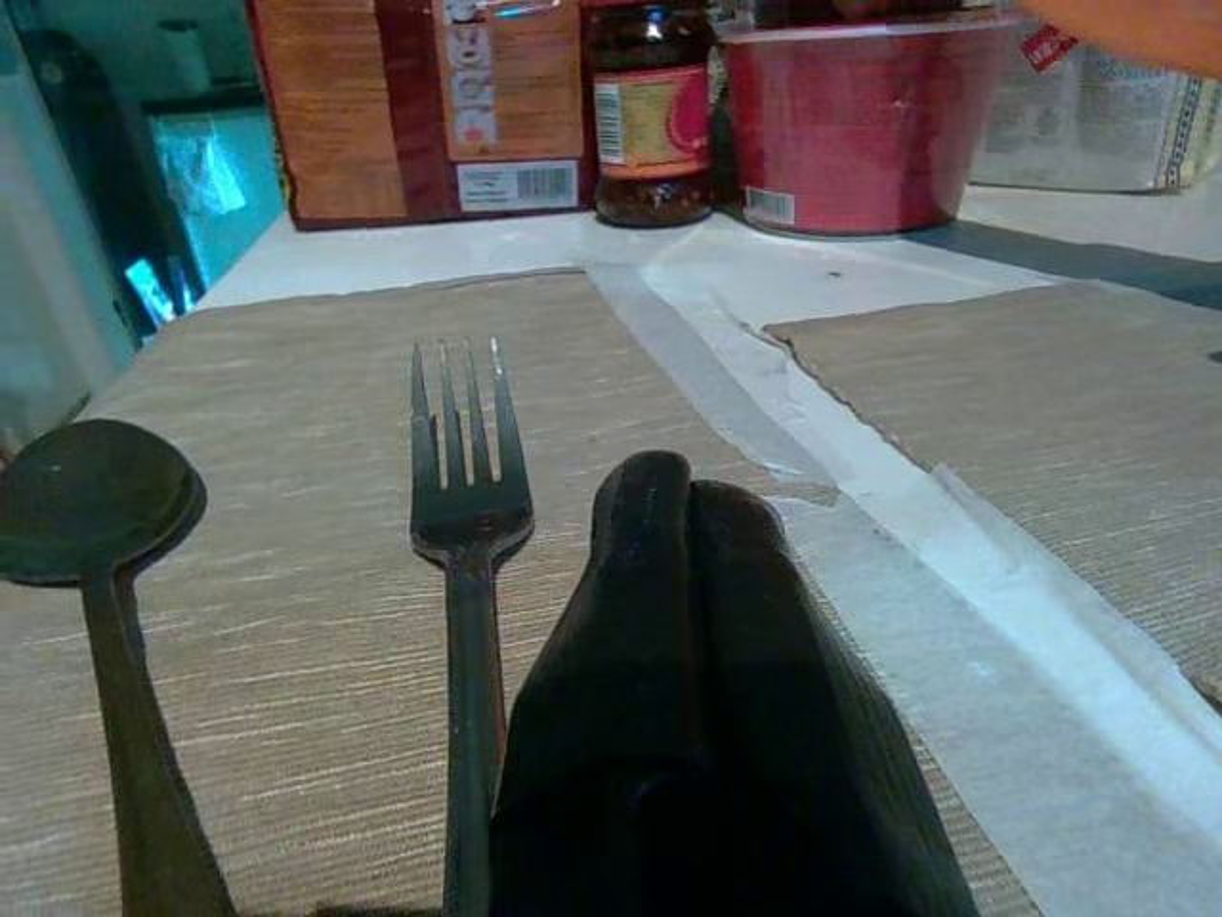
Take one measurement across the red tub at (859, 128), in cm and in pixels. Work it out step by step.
Real size ≈ 10.8 cm
Edge pixels: (736, 139), (983, 118)
Size in the image = sqrt((983 - 736)^2 + (139 - 118)^2) = 248 px
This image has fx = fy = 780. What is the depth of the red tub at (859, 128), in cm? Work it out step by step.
Depth = focal length * real size / size in the image = 780 * 10.8 / 248 = 34.0 cm
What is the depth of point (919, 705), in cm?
11.4
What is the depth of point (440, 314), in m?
0.284
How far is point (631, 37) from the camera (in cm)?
34.9
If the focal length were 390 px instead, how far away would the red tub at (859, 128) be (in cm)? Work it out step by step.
Depth = focal length * real size / size in the image = 390 * 10.8 / 248 = 17.0 cm
